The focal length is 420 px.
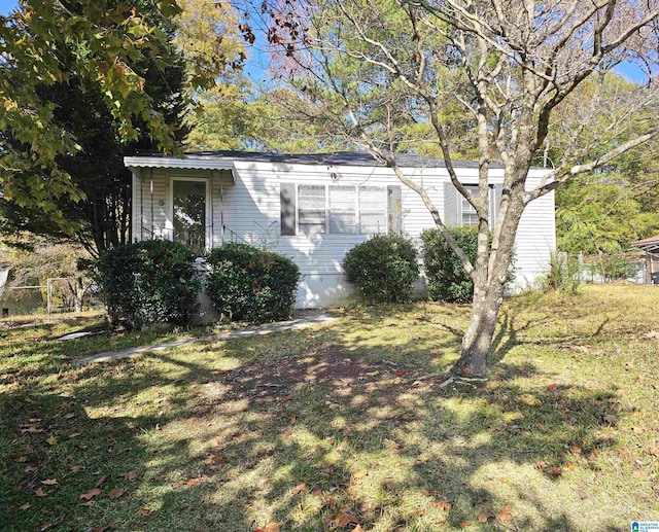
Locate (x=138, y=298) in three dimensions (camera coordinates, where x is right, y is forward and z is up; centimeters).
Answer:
(-343, 746, -59)

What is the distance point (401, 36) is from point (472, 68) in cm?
139

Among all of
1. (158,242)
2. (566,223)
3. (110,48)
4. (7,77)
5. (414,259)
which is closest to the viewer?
(110,48)

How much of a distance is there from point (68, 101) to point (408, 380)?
9132 mm

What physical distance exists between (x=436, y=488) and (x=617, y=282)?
38.5 ft

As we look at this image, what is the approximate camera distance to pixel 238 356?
18.9 feet

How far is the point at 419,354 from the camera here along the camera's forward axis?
526 cm

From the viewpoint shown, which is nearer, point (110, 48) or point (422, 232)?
point (110, 48)

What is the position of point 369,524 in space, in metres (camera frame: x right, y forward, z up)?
(0.22, 2.32, -1.44)

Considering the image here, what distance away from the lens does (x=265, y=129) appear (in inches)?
557

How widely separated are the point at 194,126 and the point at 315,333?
6.92 meters

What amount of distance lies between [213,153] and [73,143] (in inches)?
272

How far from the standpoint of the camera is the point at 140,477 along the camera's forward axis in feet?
9.50

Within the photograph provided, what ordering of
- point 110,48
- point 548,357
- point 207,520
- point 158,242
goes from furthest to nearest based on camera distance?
point 158,242 → point 548,357 → point 110,48 → point 207,520

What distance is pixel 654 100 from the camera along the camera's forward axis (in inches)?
186

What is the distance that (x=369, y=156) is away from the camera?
12.1m

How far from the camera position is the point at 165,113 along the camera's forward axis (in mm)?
10516

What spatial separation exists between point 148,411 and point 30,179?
8.01 feet

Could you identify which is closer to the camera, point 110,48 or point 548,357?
point 110,48

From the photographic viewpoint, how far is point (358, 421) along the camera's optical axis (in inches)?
138

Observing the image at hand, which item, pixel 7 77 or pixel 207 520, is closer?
pixel 207 520

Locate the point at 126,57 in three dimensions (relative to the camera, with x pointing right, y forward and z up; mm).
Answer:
(-1730, 3531, 1778)

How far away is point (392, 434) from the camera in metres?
3.26
